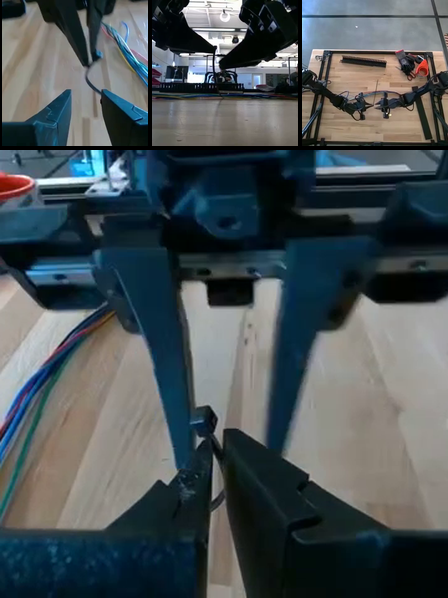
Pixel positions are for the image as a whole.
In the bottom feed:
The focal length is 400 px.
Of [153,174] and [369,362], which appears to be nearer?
[153,174]

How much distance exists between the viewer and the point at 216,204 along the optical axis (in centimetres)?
13.8

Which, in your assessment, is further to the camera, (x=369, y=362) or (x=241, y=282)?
(x=369, y=362)

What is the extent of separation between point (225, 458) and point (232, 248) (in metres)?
0.087

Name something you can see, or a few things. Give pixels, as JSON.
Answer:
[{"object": "cables", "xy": [33, 417]}]

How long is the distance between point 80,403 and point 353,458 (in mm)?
169

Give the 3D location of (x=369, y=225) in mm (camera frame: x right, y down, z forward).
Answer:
(49, -51, 145)

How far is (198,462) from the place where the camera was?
0.083 m

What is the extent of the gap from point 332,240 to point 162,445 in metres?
0.147

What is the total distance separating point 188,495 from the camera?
6.7 cm

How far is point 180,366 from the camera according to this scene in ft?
0.450

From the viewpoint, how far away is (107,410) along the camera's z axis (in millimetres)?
252

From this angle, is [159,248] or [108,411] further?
[108,411]

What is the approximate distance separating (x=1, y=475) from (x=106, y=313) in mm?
162

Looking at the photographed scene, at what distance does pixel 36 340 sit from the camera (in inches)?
12.26

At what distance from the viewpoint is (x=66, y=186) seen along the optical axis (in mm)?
558

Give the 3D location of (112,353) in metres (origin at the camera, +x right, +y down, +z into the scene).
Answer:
(-0.084, -0.015, 0.296)

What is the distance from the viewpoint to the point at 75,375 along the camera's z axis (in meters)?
0.277
